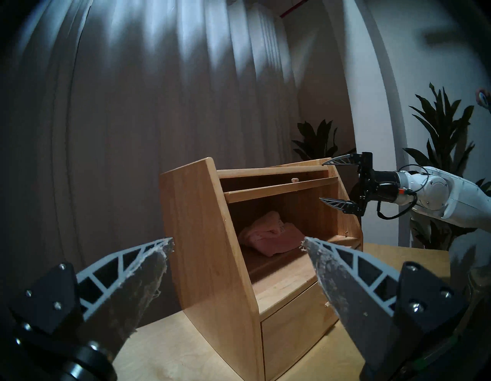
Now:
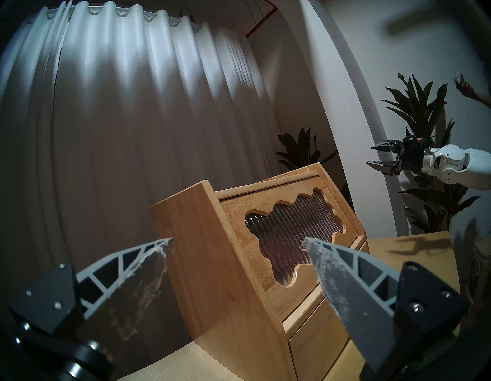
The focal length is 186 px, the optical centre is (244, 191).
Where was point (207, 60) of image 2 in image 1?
[237, 34]
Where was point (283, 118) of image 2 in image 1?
[306, 106]
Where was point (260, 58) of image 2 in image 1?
[292, 41]
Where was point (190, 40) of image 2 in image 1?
[223, 11]
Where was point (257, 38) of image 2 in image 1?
[292, 20]
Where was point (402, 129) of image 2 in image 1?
[424, 140]
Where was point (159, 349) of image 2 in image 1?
[147, 313]
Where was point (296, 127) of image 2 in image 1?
[318, 117]
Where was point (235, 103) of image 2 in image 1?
[258, 83]
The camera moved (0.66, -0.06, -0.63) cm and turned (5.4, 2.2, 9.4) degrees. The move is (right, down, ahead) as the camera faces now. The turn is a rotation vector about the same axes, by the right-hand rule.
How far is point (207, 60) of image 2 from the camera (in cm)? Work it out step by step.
Match in image 1: (237, 34)
Lens distortion: too large to triangulate
Depth by eye ≈ 163.6 cm
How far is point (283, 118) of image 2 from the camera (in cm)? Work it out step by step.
Match in image 1: (306, 106)
Lens distortion: small
Without the rotation = (306, 106) rotated by (-5.4, -2.2, -9.4) degrees = (283, 119)
Disparity in y = 119 - 118 = 1 px, too small to triangulate
Depth by eye ≈ 216.1 cm
